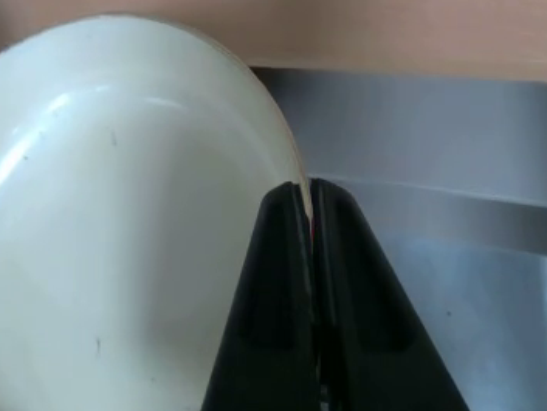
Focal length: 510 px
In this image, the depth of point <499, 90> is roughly 56.9 cm.
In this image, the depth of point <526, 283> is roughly 85.4 cm.
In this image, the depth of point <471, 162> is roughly 56.0 cm.
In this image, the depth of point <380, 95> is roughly 61.0 cm.
